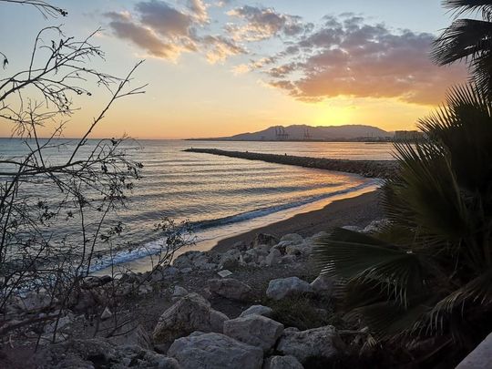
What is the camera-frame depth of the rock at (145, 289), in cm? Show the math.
Edges: (137, 289), (153, 289)
Actual size across the view ≈ 29.7 cm
Size in pixels = 153 − 137 = 16 px
Focal length ≈ 430 px
Distance from the camera = focal length × actual size ÷ size in pixels = 430 × 29.7 ÷ 16 = 798.2 cm
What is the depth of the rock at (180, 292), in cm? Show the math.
Edges: (172, 292), (188, 292)
Actual size across the view ≈ 27.2 cm
Size in pixels = 188 − 172 = 16 px
Distance from the camera = focal length × actual size ÷ size in pixels = 430 × 27.2 ÷ 16 = 731.0 cm
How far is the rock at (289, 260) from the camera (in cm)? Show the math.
Edges: (281, 259), (296, 259)
Actual size across the view ≈ 34.6 cm
Size in pixels = 296 − 281 = 15 px
Distance from the camera = focal length × actual size ÷ size in pixels = 430 × 34.6 ÷ 15 = 991.9 cm
